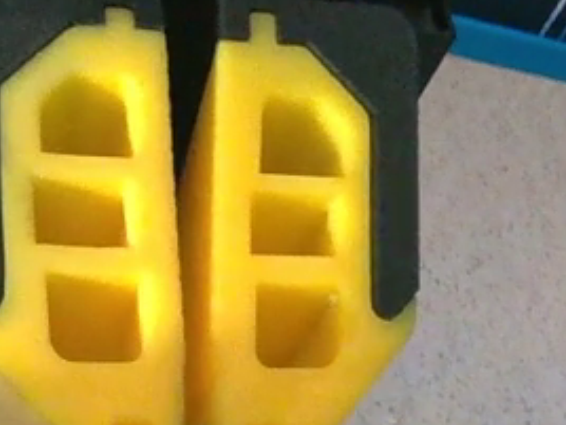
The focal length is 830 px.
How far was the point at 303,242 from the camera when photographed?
0.11 m

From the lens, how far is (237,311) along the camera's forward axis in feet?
0.31

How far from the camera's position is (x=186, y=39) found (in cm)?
12.2

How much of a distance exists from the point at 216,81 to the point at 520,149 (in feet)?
1.77

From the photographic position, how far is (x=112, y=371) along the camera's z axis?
8.9cm

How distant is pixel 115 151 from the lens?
0.10 m

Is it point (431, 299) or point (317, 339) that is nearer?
point (317, 339)

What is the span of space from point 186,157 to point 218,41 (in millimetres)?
16

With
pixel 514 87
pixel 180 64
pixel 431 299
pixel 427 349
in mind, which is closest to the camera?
pixel 180 64

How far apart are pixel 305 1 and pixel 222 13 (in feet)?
0.04

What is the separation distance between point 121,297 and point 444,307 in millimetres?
397

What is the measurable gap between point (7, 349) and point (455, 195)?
0.48 metres

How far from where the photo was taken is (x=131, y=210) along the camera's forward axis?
0.10 meters

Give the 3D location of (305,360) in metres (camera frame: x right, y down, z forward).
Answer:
(0.003, 0.019, 0.103)

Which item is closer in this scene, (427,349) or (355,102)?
(355,102)

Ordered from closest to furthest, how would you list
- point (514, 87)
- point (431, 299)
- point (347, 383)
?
point (347, 383) → point (431, 299) → point (514, 87)

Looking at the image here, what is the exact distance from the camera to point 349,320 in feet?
0.33

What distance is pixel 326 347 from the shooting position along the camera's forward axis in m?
0.10

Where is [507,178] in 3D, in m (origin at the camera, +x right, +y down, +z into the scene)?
(0.149, -0.021, 0.581)

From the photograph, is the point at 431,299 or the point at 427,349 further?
the point at 431,299

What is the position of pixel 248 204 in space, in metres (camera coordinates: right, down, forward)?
(-0.004, -0.001, 0.099)

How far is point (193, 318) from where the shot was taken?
10.0cm
